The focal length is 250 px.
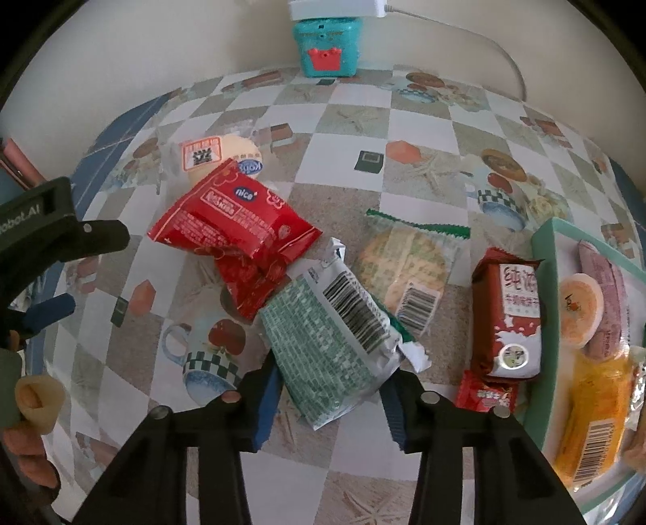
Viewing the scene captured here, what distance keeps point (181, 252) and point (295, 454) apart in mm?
161

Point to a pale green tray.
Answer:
(545, 259)

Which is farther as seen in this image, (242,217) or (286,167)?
(286,167)

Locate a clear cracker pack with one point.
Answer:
[408,267]

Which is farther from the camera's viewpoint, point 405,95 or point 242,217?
point 405,95

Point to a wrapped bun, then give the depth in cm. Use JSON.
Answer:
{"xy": [217, 155], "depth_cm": 14.4}

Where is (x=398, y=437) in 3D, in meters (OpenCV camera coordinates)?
(0.025, 0.054, 0.073)

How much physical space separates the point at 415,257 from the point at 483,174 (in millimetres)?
125

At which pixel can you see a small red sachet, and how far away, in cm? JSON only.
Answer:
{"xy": [485, 394], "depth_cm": 10.2}

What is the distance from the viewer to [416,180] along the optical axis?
0.549ft

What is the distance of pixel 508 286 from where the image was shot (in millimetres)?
111

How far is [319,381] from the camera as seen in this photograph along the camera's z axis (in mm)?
97

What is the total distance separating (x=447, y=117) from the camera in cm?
19.5

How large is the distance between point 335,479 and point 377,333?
3.70 inches

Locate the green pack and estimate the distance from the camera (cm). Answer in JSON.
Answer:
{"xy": [331, 334], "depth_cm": 10.0}

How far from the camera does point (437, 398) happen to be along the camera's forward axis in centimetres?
7.5

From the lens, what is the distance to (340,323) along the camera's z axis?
0.326 ft

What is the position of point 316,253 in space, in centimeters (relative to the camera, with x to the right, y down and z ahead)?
(-0.7, -2.0, 15.5)

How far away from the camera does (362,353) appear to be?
0.093 meters

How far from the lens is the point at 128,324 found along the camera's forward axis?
15.0 centimetres

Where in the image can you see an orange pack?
(597, 408)

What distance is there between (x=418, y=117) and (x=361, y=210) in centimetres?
14.0
